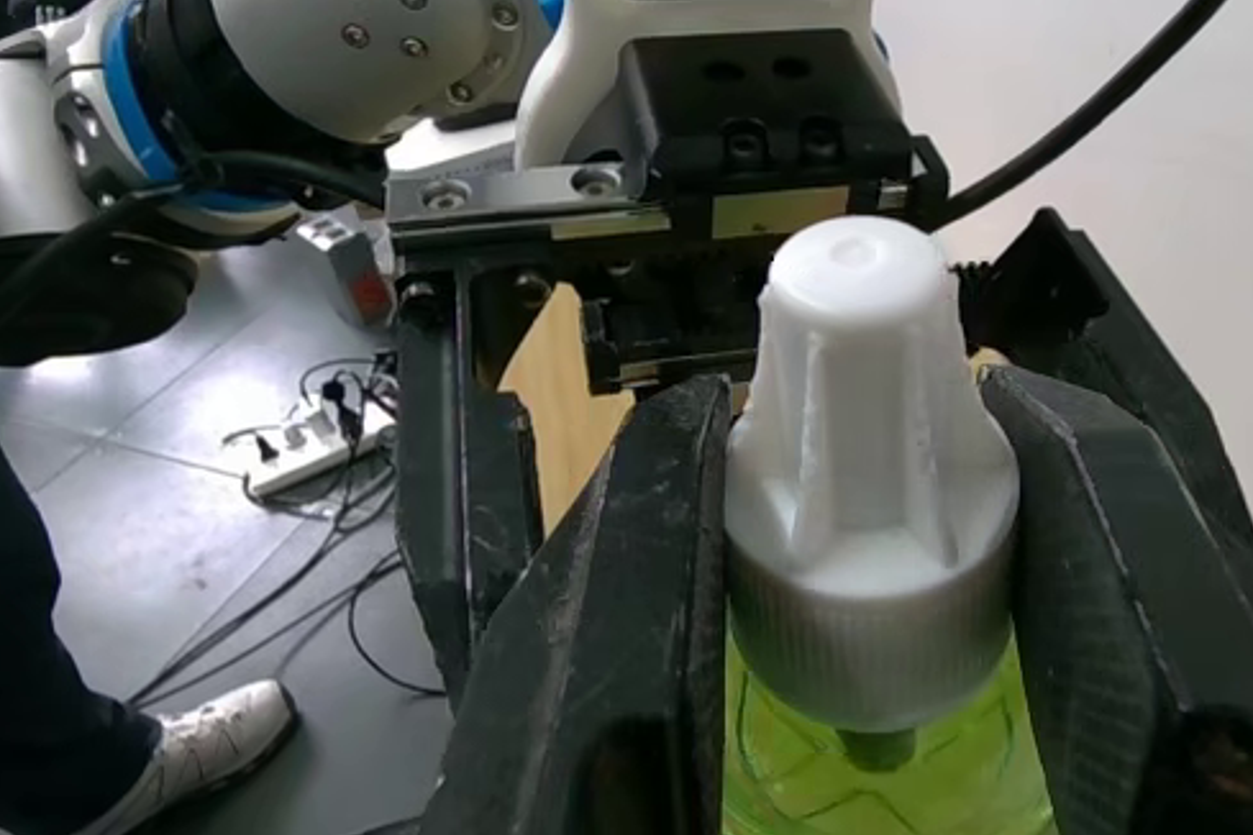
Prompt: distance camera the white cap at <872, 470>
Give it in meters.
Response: 0.078 m

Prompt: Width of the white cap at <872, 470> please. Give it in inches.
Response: 0.9 in

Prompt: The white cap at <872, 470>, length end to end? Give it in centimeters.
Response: 4.3 cm

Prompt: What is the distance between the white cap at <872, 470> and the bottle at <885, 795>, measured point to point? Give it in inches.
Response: 1.6 in

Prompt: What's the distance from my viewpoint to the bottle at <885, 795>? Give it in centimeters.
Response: 9.7 cm

